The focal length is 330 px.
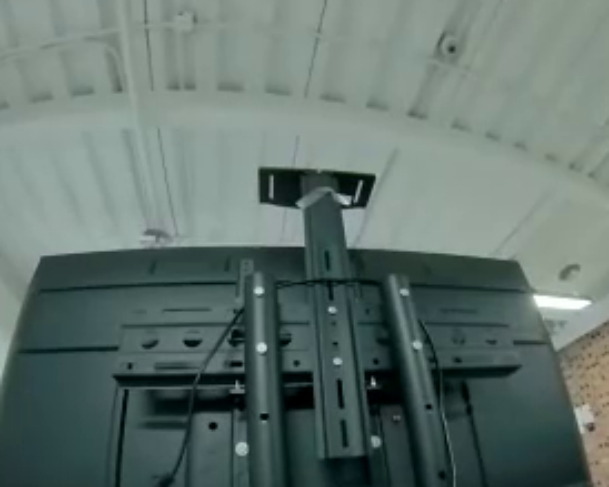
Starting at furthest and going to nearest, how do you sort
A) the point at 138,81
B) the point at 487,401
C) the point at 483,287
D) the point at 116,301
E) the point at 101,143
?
the point at 101,143 → the point at 138,81 → the point at 483,287 → the point at 116,301 → the point at 487,401

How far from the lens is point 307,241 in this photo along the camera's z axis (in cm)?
62.1

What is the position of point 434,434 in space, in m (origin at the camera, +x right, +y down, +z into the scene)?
(0.165, 0.230, 0.352)

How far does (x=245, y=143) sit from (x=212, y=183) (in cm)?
34.8

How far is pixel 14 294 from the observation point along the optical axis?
230.1 centimetres

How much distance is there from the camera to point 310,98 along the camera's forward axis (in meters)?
1.784

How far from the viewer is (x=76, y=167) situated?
1.920 metres

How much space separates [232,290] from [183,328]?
6.60 inches

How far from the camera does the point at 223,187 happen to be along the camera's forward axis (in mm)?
2174

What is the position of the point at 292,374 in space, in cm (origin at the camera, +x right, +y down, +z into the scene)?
(-1.9, 18.3, 44.9)

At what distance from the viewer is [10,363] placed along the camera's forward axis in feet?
1.651

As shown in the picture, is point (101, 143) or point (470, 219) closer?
point (101, 143)

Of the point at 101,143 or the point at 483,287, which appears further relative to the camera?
the point at 101,143

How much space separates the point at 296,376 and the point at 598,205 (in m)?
2.682

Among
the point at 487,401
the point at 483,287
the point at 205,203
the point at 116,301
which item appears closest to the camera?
the point at 487,401

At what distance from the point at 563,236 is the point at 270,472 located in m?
3.170

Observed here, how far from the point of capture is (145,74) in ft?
5.274

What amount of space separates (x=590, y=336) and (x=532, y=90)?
9.872ft

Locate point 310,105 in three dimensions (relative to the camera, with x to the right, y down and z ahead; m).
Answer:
(0.024, -0.691, 1.743)

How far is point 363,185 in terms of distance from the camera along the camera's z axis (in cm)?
80.2

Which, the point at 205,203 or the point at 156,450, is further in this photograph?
the point at 205,203

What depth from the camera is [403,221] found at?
96.72 inches

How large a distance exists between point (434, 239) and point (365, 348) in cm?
231.2
